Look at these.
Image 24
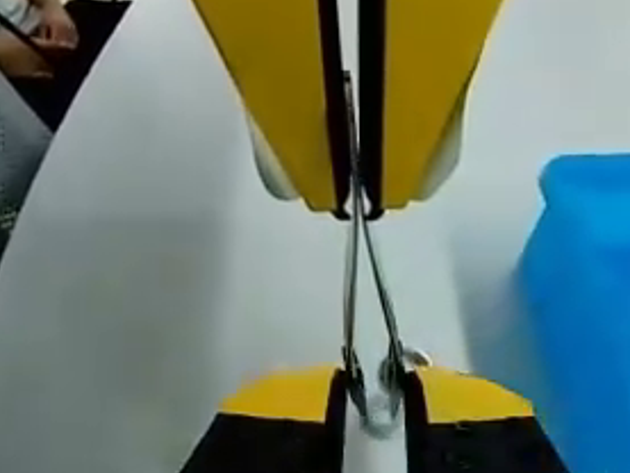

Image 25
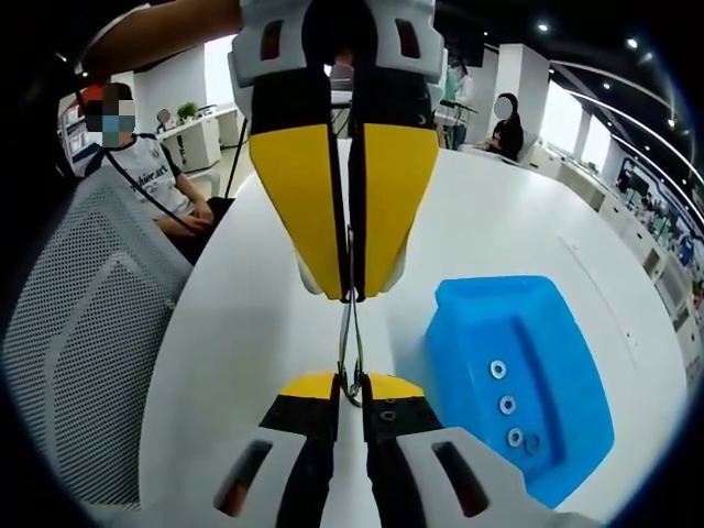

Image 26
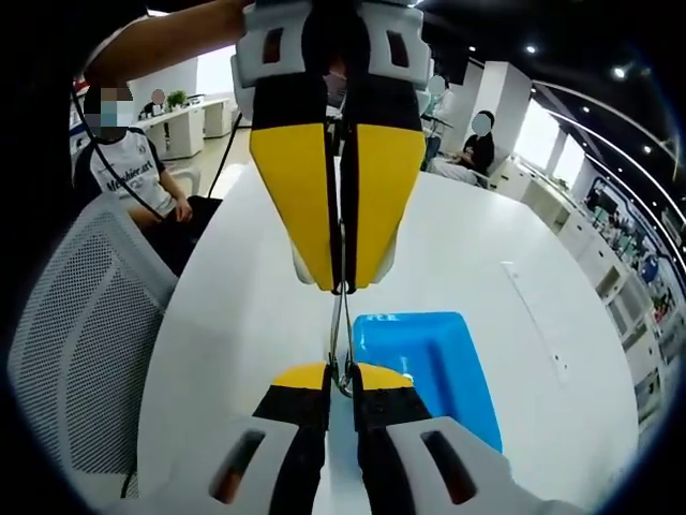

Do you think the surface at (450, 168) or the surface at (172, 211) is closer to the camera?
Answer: surface at (172, 211)
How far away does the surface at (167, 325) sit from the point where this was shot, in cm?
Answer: 19.6
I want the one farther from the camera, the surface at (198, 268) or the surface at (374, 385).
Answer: surface at (198, 268)
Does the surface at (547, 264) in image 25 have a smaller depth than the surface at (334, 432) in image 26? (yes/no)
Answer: No.
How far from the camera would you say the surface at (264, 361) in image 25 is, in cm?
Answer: 15.0
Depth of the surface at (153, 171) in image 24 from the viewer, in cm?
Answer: 21.8
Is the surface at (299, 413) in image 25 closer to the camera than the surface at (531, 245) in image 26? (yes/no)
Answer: Yes.
